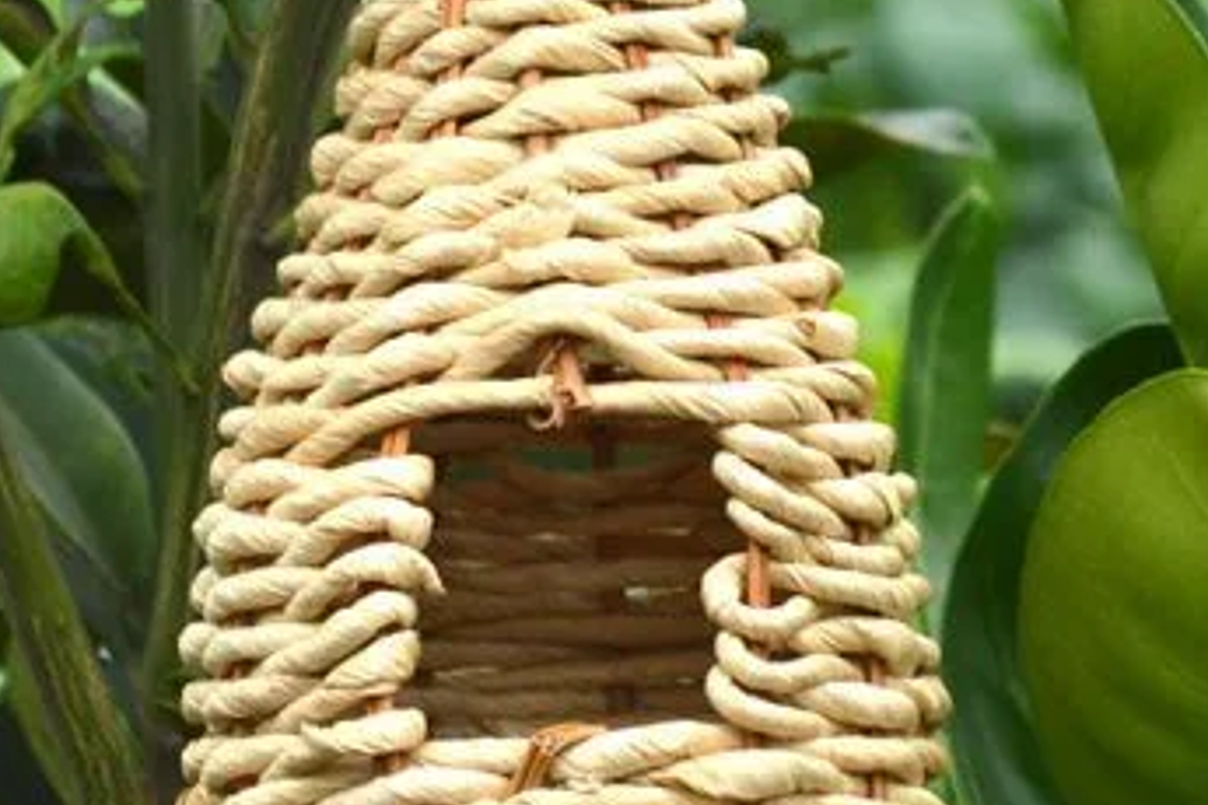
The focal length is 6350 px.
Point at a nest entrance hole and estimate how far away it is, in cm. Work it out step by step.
Position in the image: (568, 575)
Opposite edges: (484, 736), (653, 421)
Apparent span = √((653 - 484)² + (736 - 421)²) = 357 px
Real span ≈ 4.1 cm
Distance = focal length × real span / apparent span = 6350 × 4.1 / 357 = 72.9 cm
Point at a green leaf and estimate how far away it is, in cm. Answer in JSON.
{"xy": [996, 663], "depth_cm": 78.7}
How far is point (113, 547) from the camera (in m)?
0.817
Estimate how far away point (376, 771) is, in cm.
68.9
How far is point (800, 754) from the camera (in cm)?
68.9
